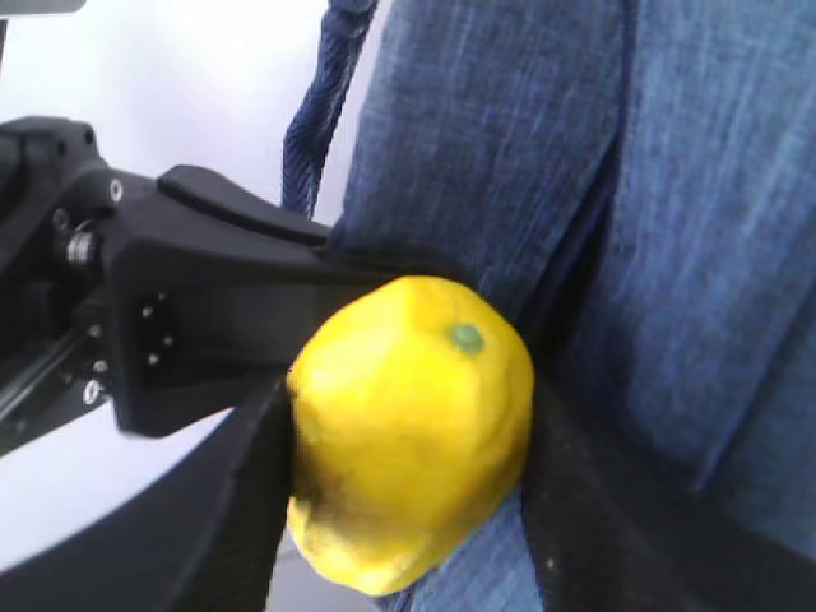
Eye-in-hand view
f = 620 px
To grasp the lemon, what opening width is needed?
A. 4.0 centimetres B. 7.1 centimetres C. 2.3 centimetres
A
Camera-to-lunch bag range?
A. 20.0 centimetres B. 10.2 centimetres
B
